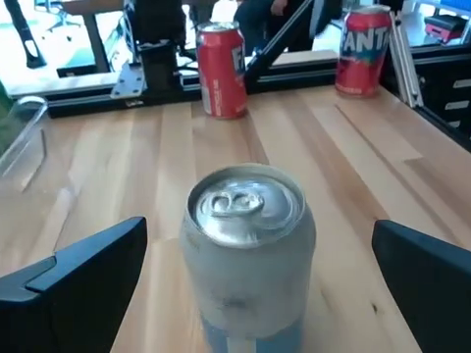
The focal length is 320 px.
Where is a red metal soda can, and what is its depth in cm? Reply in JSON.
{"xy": [220, 38], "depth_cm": 39.5}
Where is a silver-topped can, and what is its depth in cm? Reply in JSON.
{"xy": [247, 229], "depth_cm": 12.9}
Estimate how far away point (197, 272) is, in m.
0.138
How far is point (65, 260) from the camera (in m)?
0.073
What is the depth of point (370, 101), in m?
0.478
